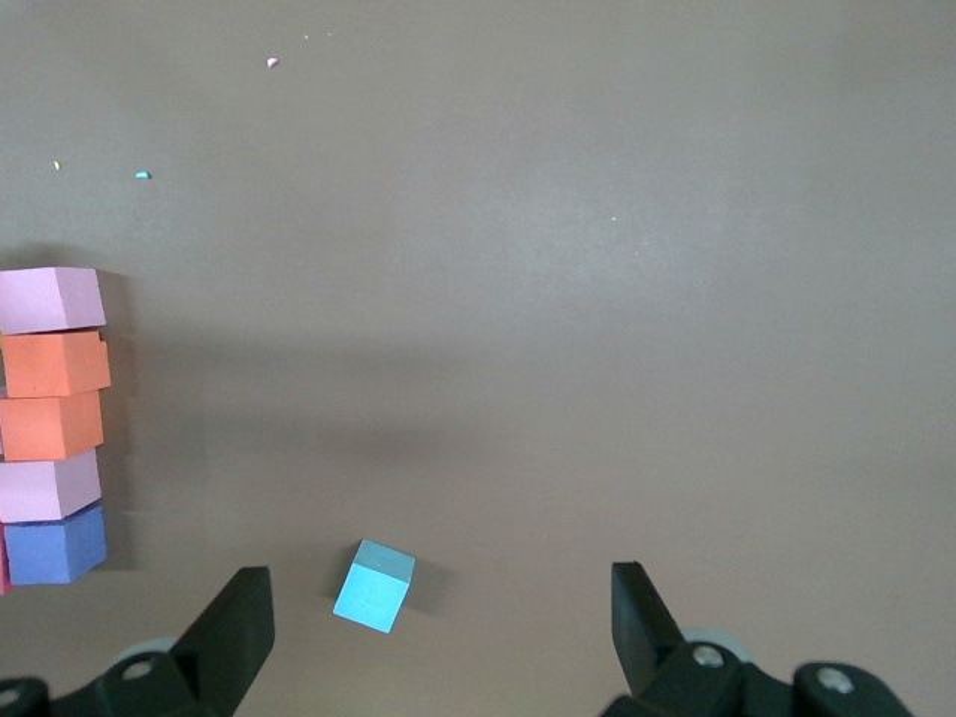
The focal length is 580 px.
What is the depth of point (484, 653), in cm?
64.7
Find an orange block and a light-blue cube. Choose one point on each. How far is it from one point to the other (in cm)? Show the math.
Orange block: at (45, 365), depth ~ 54.2 cm
Light-blue cube: at (377, 586), depth ~ 57.7 cm
Gap across the image ~ 38.0 cm
Depth gap = 57.7 - 54.2 = 3.5 cm
Total distance = sqrt(gap across the image**2 + depth gap**2) = sqrt(38.0**2 + 3.5**2) = 38.2 cm
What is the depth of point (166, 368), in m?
0.607
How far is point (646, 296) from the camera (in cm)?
59.9
